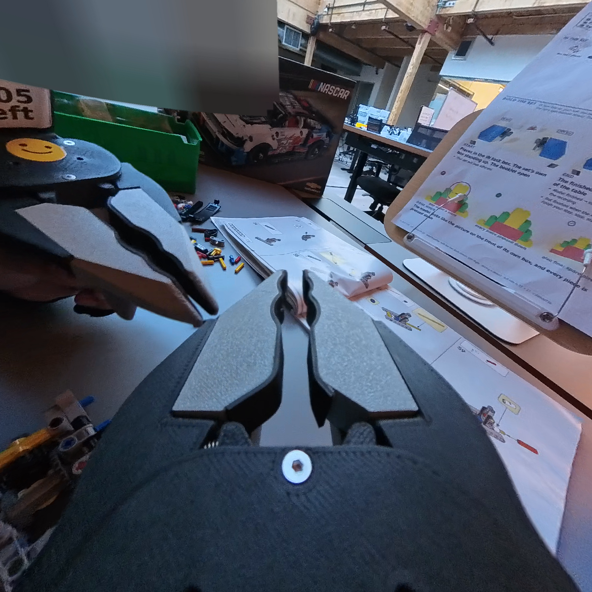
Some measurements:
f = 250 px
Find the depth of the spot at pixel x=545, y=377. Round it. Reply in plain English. Along the camera's viewing axis, the spot at pixel x=545, y=377 is 32 centimetres out.
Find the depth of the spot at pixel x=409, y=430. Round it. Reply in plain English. Along the camera's viewing axis, the spot at pixel x=409, y=430 is 6 centimetres out.
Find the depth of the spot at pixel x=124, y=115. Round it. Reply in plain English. Along the camera's viewing axis, the spot at pixel x=124, y=115 is 53 centimetres out.
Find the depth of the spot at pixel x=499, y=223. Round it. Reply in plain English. Along the camera's viewing axis, the spot at pixel x=499, y=223 is 34 centimetres out.
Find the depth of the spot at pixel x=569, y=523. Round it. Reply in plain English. Along the camera's viewing axis, the spot at pixel x=569, y=523 is 19 centimetres out.
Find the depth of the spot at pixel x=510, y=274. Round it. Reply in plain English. Along the camera's viewing axis, the spot at pixel x=510, y=274 is 32 centimetres out.
